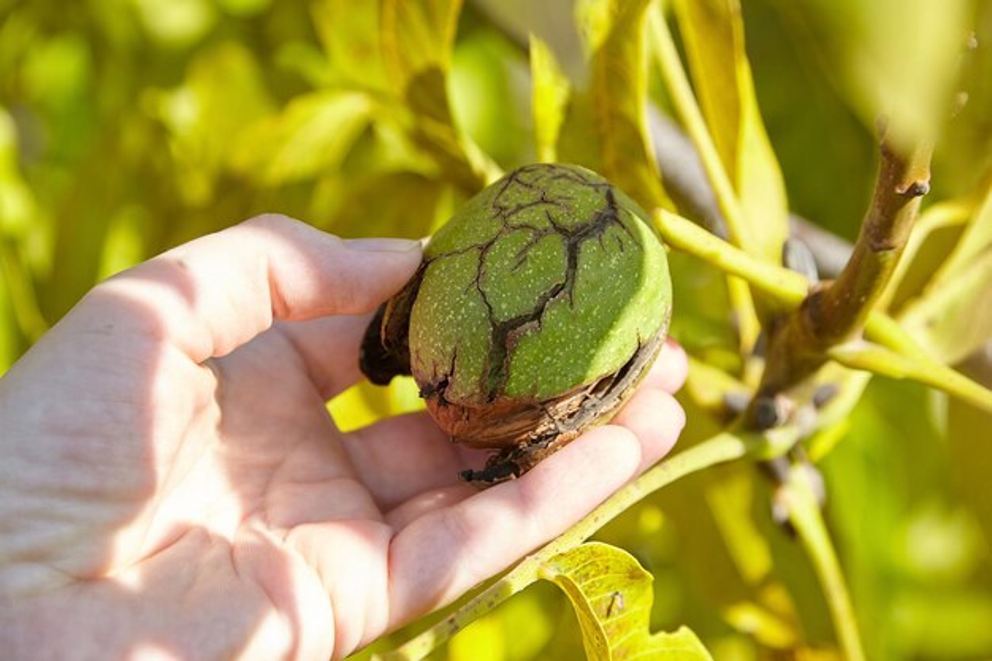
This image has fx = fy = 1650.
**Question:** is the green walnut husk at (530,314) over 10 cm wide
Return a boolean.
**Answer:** False

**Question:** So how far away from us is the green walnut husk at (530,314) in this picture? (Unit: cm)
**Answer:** 27.7 cm.

